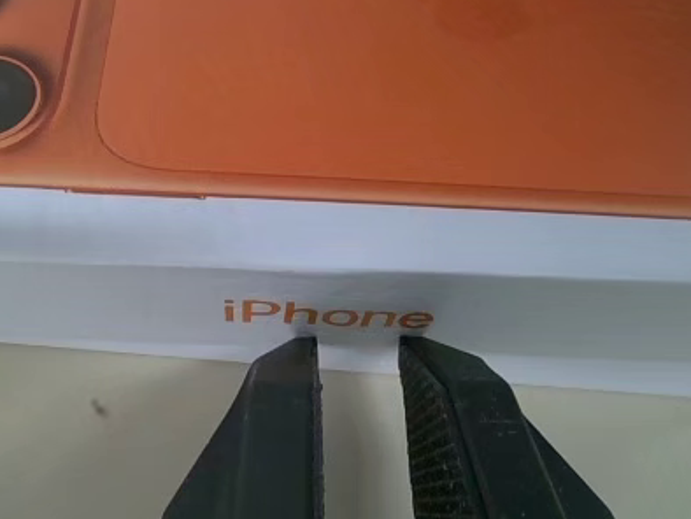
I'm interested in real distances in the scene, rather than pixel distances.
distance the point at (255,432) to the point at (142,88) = 5.0 centimeters
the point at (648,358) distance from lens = 10.8 centimeters
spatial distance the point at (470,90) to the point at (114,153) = 4.7 centimeters
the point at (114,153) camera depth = 8.6 centimeters
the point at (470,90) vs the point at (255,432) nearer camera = The point at (255,432)
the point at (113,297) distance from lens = 9.0 centimeters
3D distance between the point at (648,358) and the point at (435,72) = 5.4 centimeters
